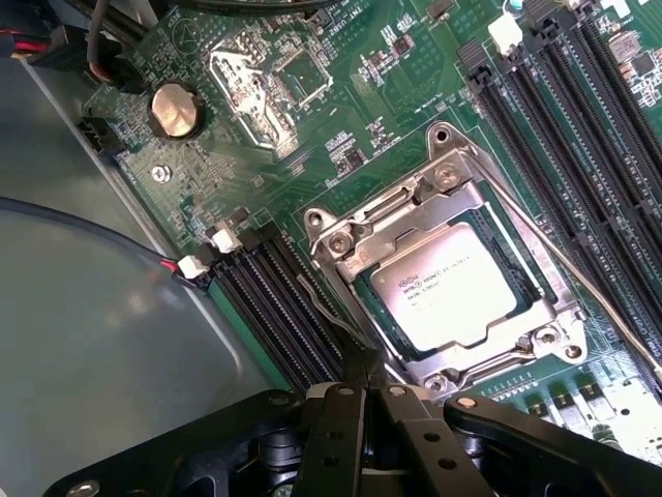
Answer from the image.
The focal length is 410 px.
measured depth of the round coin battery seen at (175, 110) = 16.0 centimeters.
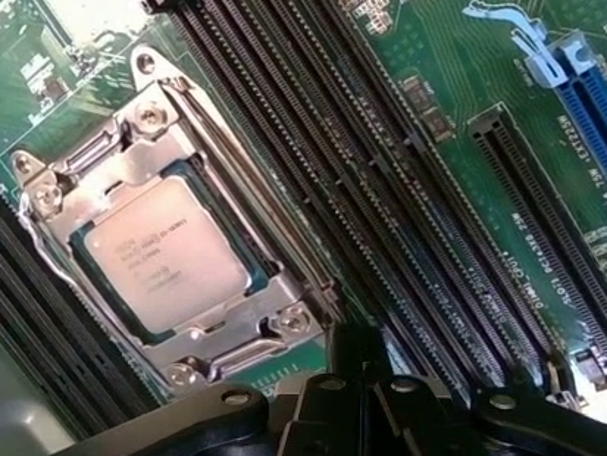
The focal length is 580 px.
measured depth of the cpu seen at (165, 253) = 16.8 centimeters.
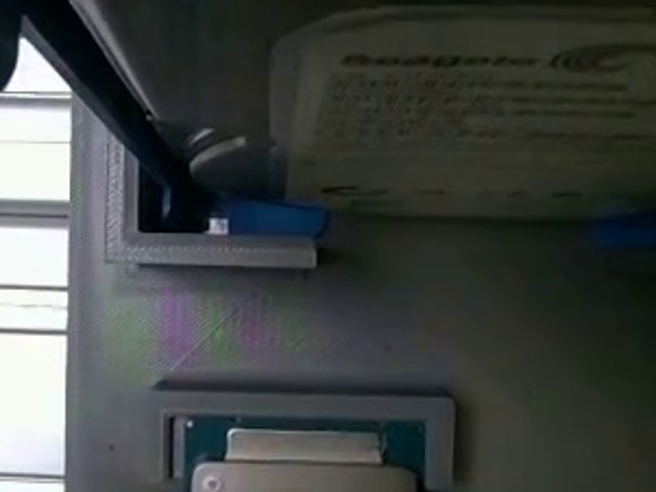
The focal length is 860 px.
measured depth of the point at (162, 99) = 7.0 centimeters.
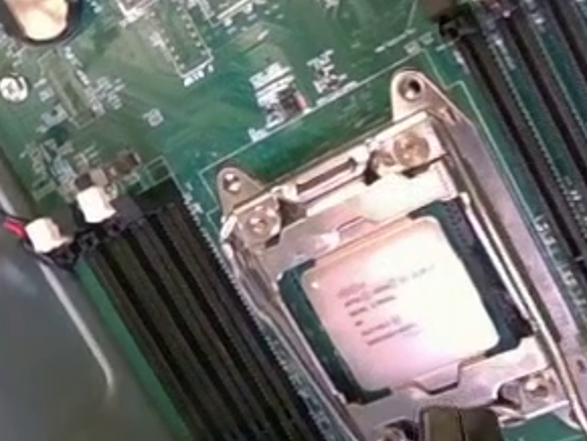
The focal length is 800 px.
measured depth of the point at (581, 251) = 18.3 centimeters.
